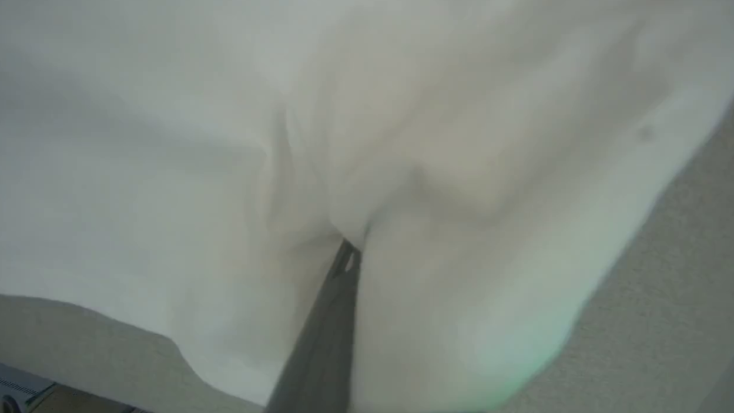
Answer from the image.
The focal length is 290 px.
Q: Can you tell how far pixel x=653, y=296 is from the camera? (Unit: cm)
A: 15.0
Q: How far away from the viewer does pixel x=191, y=398 sit? (Unit: cm)
A: 15.5
Q: Depth to pixel x=684, y=359, please. (Unit: cm)
A: 15.8
Q: Give the depth of pixel x=673, y=314 relative to the camera. (Unit: cm)
A: 15.2
Q: Let me know the depth of pixel x=674, y=333. (Unit: cm)
A: 15.5
